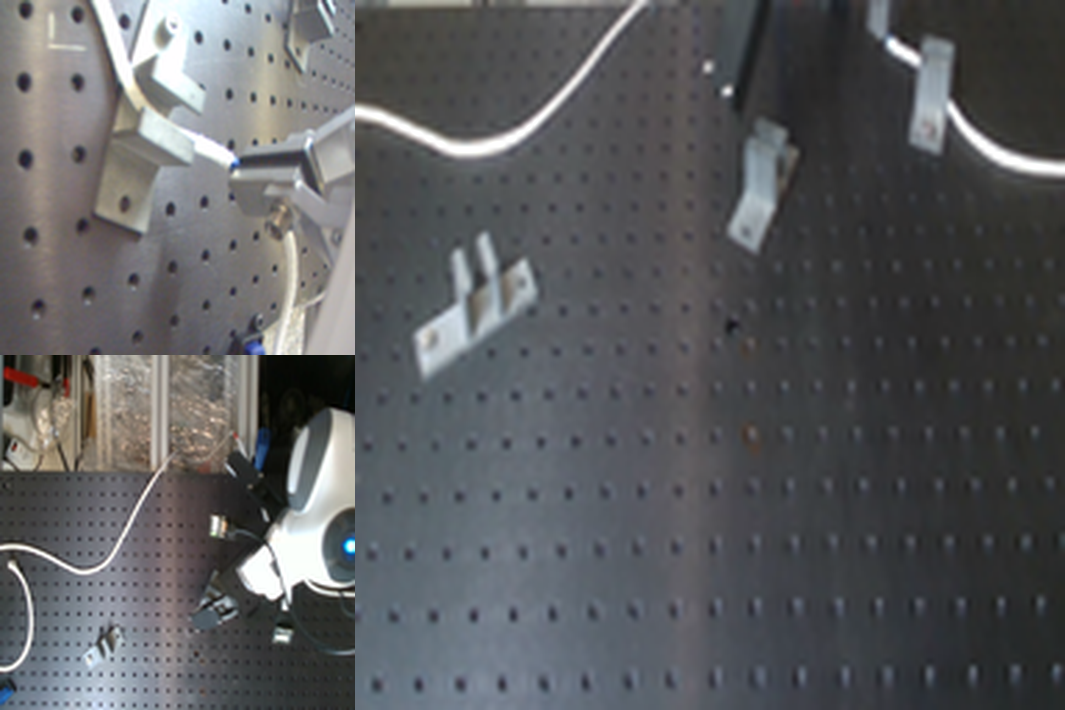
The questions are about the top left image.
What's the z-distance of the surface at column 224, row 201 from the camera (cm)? Looks like 18.3cm.
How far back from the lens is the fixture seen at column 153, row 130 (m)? Estimated at 0.117m.
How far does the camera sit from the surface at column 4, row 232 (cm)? It's roughly 10.7cm from the lens.
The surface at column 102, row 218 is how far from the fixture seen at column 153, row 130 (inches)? About 1.6in.
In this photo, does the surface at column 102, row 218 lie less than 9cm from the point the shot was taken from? no
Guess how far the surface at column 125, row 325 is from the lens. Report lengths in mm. I'd say 142mm.
